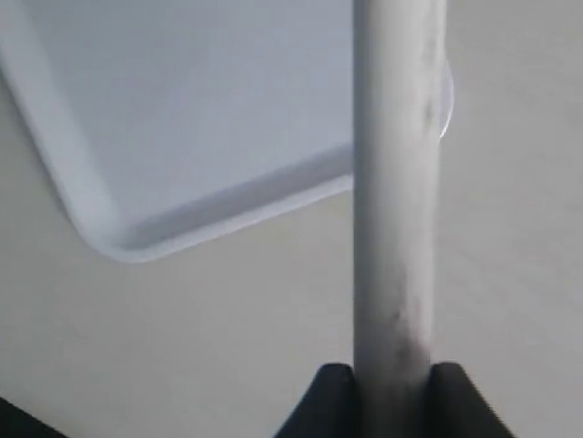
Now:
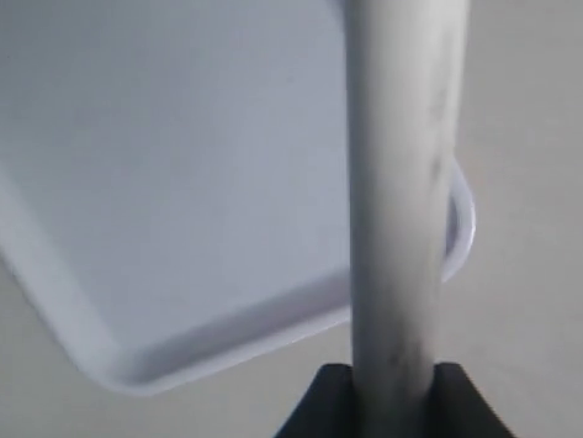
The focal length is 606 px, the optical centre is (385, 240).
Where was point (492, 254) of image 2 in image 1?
[463, 144]
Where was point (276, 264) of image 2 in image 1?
[274, 144]
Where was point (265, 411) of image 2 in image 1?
[245, 287]
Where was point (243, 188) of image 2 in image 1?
[253, 70]
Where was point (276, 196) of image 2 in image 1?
[282, 80]
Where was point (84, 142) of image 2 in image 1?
[117, 19]
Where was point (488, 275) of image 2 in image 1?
[458, 163]
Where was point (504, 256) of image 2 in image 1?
[473, 146]
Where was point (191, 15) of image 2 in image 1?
out of view
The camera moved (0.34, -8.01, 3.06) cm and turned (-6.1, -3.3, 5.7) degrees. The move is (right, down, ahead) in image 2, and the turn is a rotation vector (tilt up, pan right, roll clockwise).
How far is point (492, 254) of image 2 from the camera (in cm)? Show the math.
Same point in image 1: (463, 144)
Lens distortion: small
Without the rotation = (463, 144) rotated by (6.1, 3.3, -5.7) degrees = (487, 66)
Parallax in y = 66 - 254 = -188 px
Pixels from centre = 66 - 240 = -174 px
Depth = (focal length × move down - pixels from centre × move ahead) / parallax = (606 × (-8.01) - (-174) × 3.06) / (-188) = (-4854.06 - (-532.44)) / (-188) = -4321.62 / (-188) = 23.0 cm
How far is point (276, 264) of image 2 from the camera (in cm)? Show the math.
Same point in image 1: (274, 144)
Lens distortion: small
Without the rotation = (274, 144) rotated by (6.1, 3.3, -5.7) degrees = (295, 88)
Parallax in y = 88 - 264 = -176 px
Pixels from centre = 88 - 240 = -152 px
Depth = (focal length × move down - pixels from centre × move ahead) / parallax = (606 × (-8.01) - (-152) × 3.06) / (-176) = (-4854.06 - (-465.12)) / (-176) = -4388.94 / (-176) = 24.9 cm
